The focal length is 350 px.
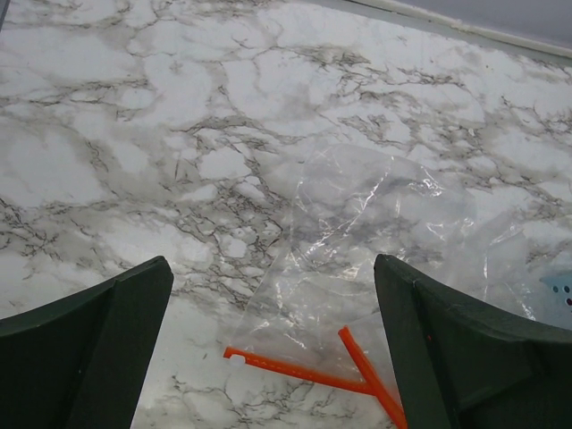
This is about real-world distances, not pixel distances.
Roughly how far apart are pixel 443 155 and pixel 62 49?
1.582 ft

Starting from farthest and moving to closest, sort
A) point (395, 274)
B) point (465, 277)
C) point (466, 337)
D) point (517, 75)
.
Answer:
point (517, 75)
point (465, 277)
point (395, 274)
point (466, 337)

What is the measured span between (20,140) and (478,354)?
1.493 feet

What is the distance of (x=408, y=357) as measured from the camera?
0.111 m

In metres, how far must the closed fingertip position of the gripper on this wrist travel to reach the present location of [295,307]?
0.253

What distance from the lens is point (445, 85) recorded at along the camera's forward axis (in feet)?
1.597

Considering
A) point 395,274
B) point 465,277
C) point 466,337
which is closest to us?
point 466,337

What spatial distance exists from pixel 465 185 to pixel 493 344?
1.462ft

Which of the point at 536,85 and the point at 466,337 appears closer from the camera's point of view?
the point at 466,337

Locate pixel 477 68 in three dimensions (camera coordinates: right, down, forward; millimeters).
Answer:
(274, -219, 504)

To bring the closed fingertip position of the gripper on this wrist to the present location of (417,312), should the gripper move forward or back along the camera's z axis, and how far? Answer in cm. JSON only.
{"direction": "back", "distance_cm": 4.5}

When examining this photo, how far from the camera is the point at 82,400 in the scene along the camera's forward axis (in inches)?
3.31

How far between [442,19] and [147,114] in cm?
44.2

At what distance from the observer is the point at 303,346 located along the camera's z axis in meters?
0.382

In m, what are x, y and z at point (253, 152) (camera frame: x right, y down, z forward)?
(-0.042, -0.079, 0.415)

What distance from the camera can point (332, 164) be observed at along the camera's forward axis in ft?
1.412

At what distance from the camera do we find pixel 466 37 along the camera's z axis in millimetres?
512

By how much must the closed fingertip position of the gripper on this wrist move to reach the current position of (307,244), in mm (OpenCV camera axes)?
(29, 11, 256)

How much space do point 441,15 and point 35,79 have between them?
1.783 ft

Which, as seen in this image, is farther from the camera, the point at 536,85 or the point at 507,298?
the point at 536,85

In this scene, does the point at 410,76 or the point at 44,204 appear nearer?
the point at 44,204

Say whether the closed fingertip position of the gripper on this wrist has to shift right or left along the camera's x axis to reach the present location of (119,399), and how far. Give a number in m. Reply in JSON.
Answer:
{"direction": "left", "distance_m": 0.043}

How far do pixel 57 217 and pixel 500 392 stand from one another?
0.410 metres

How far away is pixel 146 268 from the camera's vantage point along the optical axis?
0.124 meters

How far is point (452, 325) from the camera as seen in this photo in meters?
0.082

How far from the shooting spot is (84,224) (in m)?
0.365

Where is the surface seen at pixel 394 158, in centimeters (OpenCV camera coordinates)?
(13.5, -7.8, 44.9)
